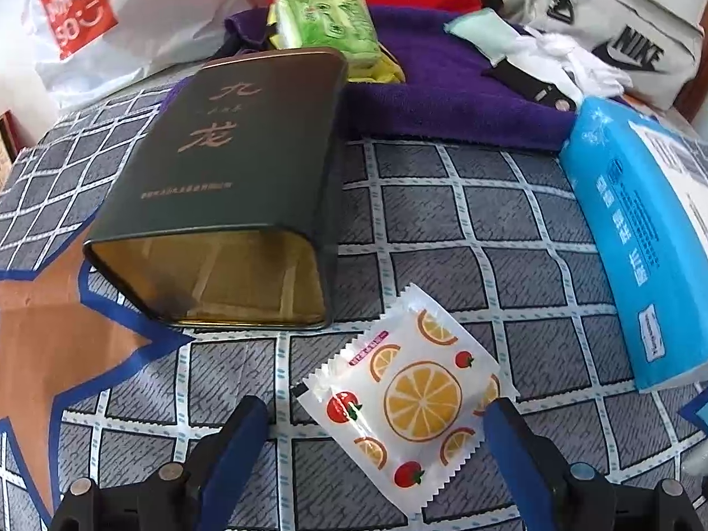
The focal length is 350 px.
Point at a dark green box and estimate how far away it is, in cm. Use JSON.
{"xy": [215, 227], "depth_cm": 7.6}
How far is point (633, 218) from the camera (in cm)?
12.4
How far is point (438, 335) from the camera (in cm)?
12.7
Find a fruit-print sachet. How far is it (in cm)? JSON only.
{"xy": [405, 394], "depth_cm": 11.8}
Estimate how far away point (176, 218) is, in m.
0.08
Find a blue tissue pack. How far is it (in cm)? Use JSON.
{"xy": [651, 191], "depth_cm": 10.9}
